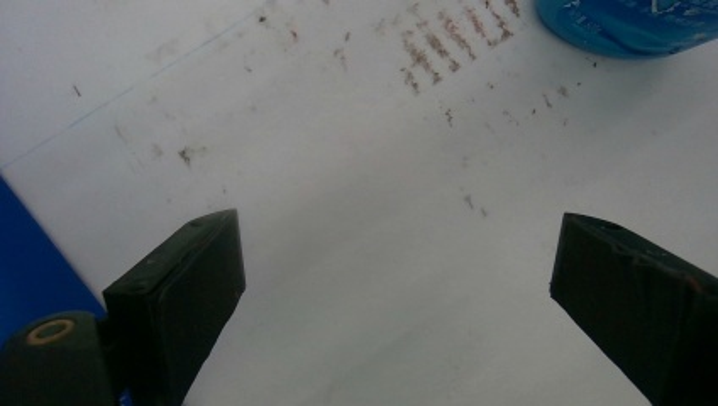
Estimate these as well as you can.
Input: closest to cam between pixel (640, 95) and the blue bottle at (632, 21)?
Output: the blue bottle at (632, 21)
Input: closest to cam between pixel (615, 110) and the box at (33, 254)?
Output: the box at (33, 254)
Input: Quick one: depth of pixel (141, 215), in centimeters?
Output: 17.8 cm
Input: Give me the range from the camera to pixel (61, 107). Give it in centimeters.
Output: 17.3 cm
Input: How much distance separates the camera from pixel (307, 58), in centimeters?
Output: 18.1 cm
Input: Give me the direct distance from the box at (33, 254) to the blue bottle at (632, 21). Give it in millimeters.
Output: 284 mm
